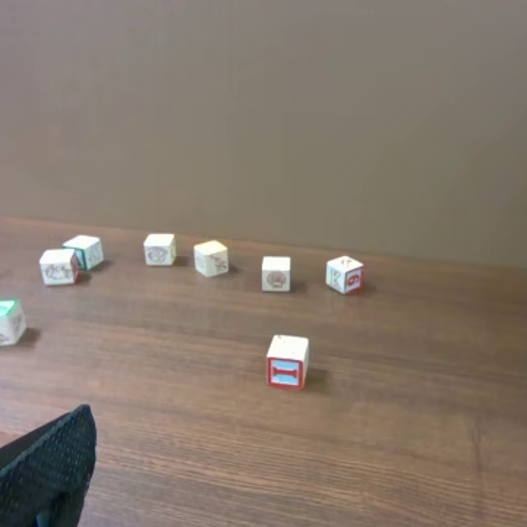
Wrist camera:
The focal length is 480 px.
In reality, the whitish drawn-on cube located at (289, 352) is 33 mm wide.
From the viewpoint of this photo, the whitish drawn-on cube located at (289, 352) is 380 mm away.
